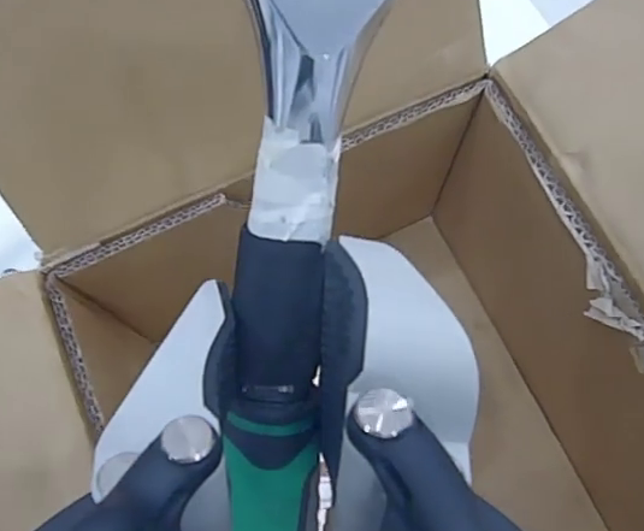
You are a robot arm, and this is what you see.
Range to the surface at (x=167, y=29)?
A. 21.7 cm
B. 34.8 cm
A.
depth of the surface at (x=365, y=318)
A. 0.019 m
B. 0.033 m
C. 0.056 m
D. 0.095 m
D.
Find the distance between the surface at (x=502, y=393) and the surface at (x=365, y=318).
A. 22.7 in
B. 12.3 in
B.
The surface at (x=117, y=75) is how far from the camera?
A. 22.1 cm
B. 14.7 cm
A.
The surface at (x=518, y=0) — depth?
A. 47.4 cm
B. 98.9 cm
A.
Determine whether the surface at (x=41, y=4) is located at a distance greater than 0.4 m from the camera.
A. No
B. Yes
A.
